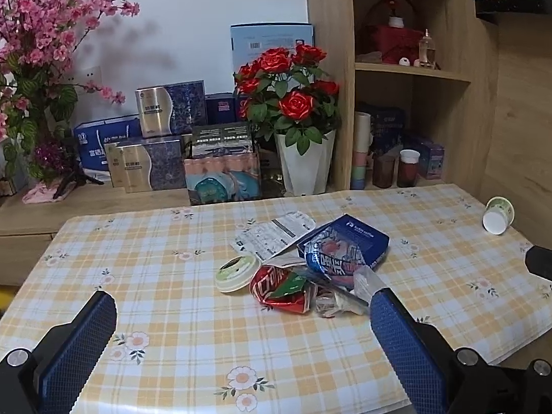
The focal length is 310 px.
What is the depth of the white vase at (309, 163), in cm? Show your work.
Actual size ≈ 13.6 cm
Endpoints: (282, 165), (330, 162)
Size in the image = sqrt((330 - 282)^2 + (165 - 162)^2) = 48 px
Depth = focal length * actual size / size in the image = 310 * 13.6 / 48 = 87.8 cm
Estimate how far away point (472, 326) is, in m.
0.380
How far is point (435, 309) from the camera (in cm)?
43.2
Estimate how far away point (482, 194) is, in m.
0.844
